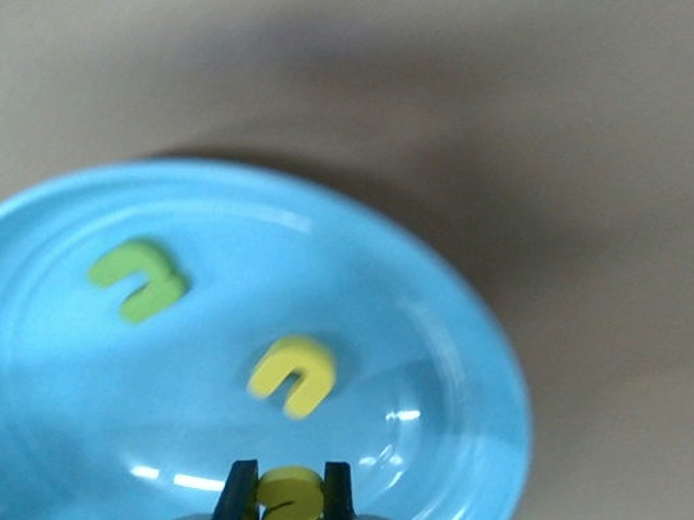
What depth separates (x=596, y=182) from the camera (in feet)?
0.500

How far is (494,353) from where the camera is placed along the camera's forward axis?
0.146 meters

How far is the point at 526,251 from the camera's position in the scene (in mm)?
161

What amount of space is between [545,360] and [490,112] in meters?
0.084

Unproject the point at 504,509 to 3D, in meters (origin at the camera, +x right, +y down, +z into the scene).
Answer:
(0.051, 0.081, 0.170)

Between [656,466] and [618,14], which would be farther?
[656,466]

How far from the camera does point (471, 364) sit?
0.508 ft

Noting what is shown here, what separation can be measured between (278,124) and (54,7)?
0.207 ft

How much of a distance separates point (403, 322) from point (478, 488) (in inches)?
2.59

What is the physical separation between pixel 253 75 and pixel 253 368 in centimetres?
9.1

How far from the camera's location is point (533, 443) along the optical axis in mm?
194

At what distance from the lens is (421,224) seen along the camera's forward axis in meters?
0.158

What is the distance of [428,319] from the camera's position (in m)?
0.153

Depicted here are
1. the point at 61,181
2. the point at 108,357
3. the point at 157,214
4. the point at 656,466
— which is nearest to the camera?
the point at 61,181

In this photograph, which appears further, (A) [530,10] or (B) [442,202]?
(B) [442,202]

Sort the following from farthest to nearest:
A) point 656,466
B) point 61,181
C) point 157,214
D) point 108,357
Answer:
1. point 656,466
2. point 108,357
3. point 157,214
4. point 61,181

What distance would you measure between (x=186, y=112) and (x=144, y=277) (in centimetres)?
5.1

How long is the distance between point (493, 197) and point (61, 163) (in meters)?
0.124

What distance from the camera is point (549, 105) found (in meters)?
0.144

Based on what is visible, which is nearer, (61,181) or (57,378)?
(61,181)

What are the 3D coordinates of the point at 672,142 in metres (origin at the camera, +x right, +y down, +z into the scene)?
(0.087, -0.031, 0.148)

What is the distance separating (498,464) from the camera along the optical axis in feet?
0.548

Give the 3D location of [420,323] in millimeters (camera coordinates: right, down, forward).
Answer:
(21, 19, 156)
